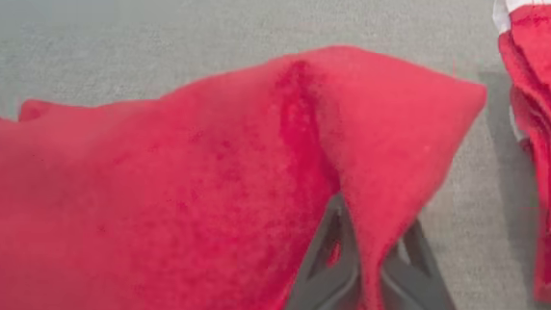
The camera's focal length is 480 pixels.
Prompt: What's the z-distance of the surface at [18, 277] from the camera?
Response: roughly 147mm

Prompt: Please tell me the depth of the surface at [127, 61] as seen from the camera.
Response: roughly 294mm

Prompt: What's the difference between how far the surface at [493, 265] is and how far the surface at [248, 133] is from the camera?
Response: roughly 29mm

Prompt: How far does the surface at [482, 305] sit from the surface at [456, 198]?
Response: roughly 48mm

